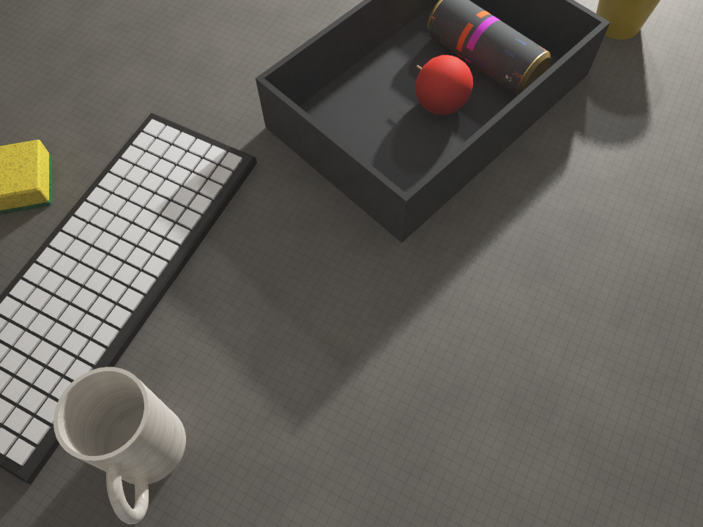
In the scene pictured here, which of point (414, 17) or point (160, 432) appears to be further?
point (414, 17)

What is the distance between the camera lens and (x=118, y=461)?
45.3 centimetres

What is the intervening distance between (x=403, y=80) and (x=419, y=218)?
0.188m

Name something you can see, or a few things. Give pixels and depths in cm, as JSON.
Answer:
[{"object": "keyboard", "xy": [105, 275], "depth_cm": 60.6}]

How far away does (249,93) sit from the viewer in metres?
0.721

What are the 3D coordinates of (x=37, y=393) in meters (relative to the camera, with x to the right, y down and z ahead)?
(-0.266, 0.110, 0.553)

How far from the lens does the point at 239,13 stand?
77.7 centimetres

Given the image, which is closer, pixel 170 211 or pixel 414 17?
pixel 170 211

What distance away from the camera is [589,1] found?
30.56 inches

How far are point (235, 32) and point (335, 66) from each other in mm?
142

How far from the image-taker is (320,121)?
0.698 meters

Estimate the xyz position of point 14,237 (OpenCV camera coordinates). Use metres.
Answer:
(-0.332, -0.026, 0.642)

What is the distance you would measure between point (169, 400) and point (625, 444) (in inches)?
15.24

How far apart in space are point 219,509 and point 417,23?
564 millimetres

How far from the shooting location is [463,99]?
66.6 cm

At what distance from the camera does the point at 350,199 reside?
2.151 ft

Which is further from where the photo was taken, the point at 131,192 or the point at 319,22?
the point at 319,22

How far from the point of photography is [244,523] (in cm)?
51.9
